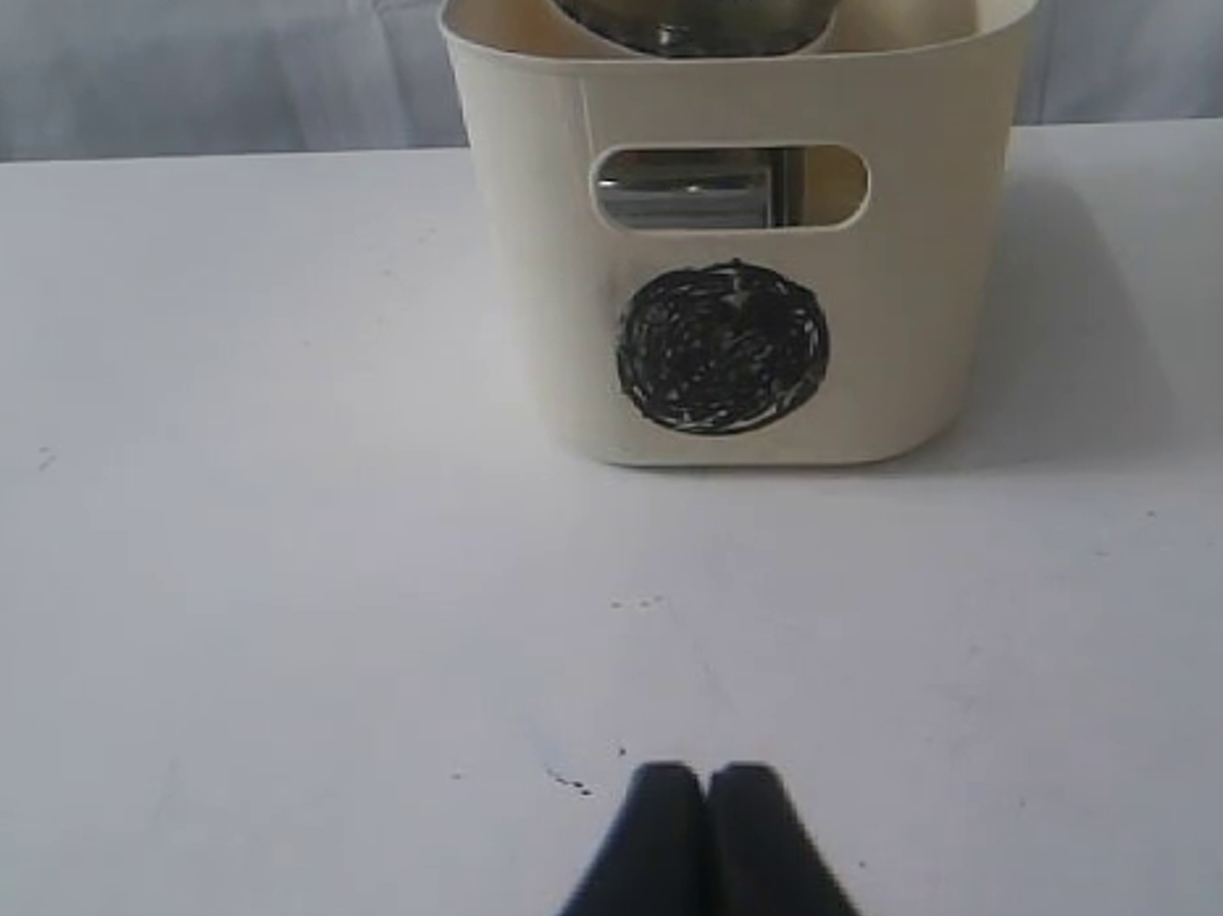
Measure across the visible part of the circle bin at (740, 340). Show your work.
Actual span ≈ 15.7 cm
Edges: (485, 202), (998, 202)
Span in pixels = 998 − 485 = 513 px
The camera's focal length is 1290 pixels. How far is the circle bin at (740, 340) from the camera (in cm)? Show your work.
Depth = focal length × actual span / span in pixels = 1290 × 15.7 / 513 = 39.5 cm
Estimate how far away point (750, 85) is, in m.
0.35
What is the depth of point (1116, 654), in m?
0.36
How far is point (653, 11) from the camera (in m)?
0.44
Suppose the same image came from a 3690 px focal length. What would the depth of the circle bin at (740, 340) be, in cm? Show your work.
Depth = focal length × actual span / span in pixels = 3690 × 15.7 / 513 = 112.9 cm
